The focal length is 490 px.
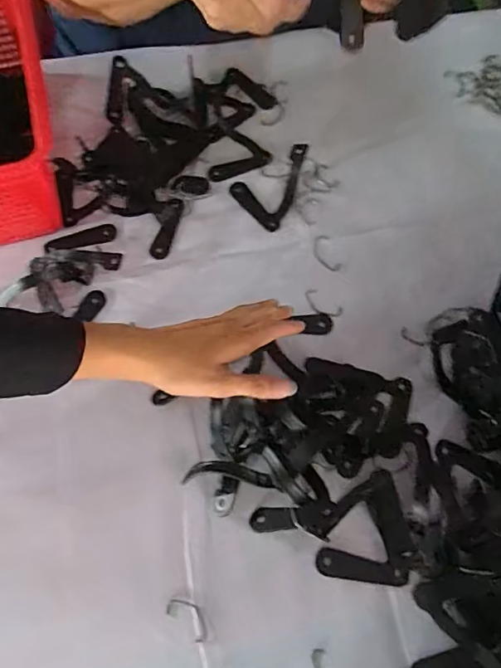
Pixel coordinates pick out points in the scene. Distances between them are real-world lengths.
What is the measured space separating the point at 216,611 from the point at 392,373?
25.4 centimetres

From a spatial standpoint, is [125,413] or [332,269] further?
[332,269]

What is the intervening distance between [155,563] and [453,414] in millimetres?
289

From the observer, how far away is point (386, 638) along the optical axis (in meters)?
0.383

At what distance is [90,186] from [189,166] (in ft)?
0.356

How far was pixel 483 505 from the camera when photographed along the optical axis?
411 millimetres

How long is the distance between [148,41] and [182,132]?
14.5 cm

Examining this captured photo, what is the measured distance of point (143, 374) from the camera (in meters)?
0.353

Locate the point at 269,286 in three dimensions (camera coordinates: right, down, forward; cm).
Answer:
(1.9, -4.8, 49.9)

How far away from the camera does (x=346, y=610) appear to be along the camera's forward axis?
1.282 ft

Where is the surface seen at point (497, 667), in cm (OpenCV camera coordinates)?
(18.4, 24.9, 36.8)

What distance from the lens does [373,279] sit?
1.653 feet

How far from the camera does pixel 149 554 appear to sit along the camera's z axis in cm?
40.5

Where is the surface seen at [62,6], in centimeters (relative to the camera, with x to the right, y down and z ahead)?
(-19.6, -34.2, 51.3)

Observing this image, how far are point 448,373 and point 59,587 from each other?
38.5cm

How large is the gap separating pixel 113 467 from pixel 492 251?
427 millimetres

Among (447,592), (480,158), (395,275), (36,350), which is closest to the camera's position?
(36,350)

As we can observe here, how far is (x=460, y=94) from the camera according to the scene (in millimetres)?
600

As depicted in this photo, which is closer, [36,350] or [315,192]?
[36,350]

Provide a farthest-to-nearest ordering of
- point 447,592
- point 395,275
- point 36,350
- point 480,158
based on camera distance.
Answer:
point 480,158 > point 395,275 > point 447,592 > point 36,350

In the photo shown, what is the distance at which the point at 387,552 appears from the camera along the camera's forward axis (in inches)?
15.77

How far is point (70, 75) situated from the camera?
1.966 ft

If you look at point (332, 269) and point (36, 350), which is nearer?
point (36, 350)
